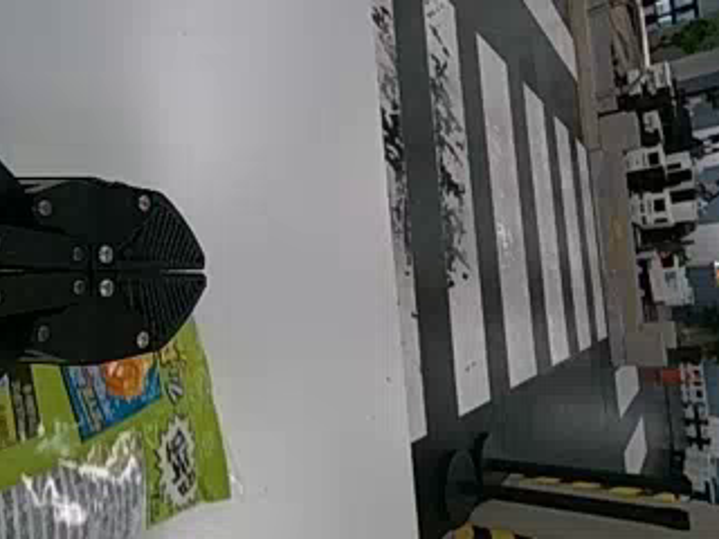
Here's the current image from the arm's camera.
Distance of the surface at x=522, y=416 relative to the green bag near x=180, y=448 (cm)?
314
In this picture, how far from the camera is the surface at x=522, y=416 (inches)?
121
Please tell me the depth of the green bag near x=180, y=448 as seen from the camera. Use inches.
10
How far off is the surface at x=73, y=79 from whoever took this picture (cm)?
28
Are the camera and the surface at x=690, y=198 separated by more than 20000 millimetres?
No.
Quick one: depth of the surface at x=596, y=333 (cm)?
521
